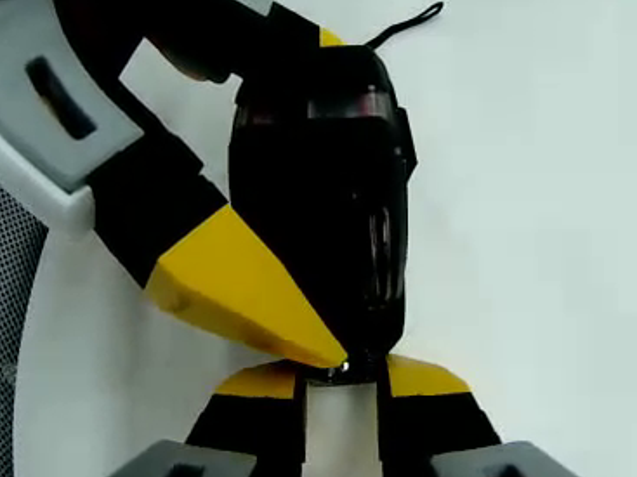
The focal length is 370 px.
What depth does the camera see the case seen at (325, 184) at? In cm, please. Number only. 8.2
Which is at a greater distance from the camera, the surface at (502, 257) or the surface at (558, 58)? surface at (558, 58)
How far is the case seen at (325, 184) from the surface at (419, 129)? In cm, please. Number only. 11.9
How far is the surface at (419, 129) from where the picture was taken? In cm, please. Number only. 18.0
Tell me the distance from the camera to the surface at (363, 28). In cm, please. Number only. 23.5
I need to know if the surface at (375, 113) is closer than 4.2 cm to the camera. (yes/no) No.
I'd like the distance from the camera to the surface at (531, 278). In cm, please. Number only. 13.5
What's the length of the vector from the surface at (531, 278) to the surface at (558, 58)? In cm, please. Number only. 17.9
